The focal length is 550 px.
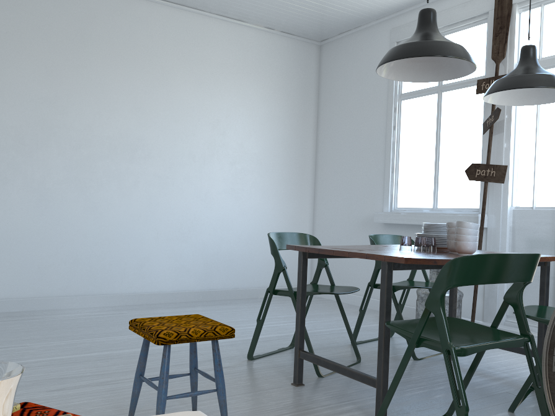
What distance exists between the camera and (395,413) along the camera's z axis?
3179 millimetres

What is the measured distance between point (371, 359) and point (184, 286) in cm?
315

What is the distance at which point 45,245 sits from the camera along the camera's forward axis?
5961 mm

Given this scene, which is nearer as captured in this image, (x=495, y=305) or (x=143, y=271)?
(x=495, y=305)

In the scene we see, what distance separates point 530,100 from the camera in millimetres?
4645

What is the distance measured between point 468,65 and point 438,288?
6.29ft

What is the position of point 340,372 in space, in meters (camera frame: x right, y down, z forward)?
(0.37, 0.99, 3.27)

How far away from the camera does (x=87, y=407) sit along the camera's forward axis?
305 centimetres

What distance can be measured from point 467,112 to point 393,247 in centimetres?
262

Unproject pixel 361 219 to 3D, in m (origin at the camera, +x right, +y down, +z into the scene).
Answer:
(1.09, 0.15, 7.17)

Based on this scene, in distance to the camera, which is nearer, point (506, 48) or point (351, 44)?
point (506, 48)

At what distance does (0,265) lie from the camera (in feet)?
18.7

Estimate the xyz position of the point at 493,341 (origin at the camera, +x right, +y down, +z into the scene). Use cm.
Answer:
(103, 64, 263)

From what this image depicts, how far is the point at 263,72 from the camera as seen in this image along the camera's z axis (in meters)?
7.52

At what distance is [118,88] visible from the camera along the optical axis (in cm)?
640

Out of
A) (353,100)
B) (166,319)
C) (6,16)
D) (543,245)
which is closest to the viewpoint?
(166,319)

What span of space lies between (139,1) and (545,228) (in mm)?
5092

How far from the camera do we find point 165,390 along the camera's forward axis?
255 centimetres

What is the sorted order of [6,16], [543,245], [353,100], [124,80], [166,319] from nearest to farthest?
[166,319], [543,245], [6,16], [124,80], [353,100]

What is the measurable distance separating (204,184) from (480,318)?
3.62 meters

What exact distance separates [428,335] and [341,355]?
193 cm

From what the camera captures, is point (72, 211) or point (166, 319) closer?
point (166, 319)

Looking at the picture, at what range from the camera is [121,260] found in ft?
21.1
